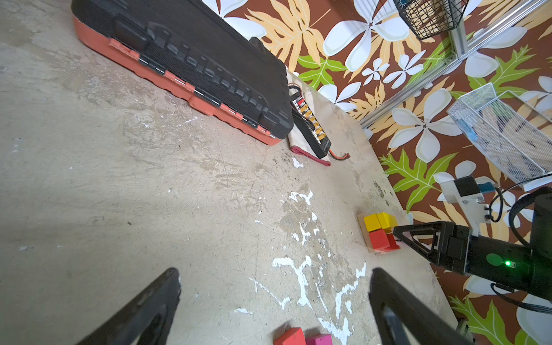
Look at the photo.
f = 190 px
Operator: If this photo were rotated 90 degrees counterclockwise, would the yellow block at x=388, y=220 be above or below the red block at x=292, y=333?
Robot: above
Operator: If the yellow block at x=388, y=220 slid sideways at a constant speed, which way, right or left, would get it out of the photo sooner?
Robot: right
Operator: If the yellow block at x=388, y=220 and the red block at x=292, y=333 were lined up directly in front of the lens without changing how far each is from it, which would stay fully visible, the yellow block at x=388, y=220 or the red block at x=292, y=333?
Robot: the red block
